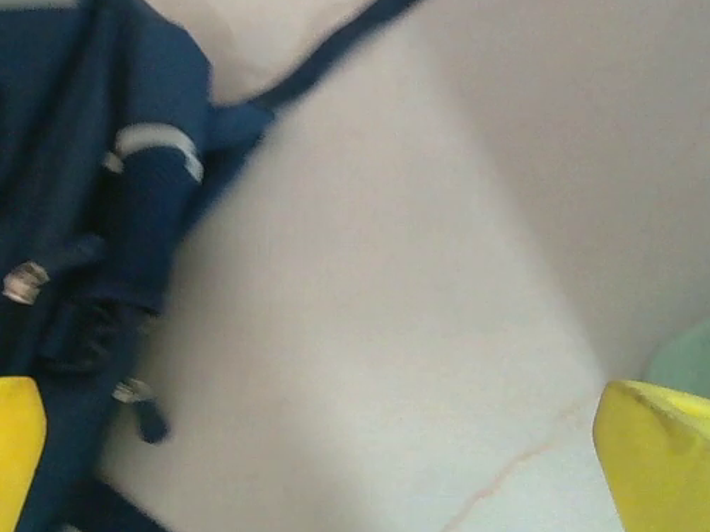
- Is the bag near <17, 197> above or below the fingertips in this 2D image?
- In the 2D image, the bag near <17, 197> is above the fingertips.
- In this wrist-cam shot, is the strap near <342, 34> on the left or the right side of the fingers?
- Going by the photo, right.
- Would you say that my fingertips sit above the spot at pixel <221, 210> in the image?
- No.
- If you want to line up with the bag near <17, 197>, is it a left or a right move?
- Easy: left.
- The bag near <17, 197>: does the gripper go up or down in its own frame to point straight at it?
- Move the gripper down.
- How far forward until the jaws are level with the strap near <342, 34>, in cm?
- Roughly 32.4 cm ahead of the tips.
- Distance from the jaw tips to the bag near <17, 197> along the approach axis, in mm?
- About 169 mm, forward only.
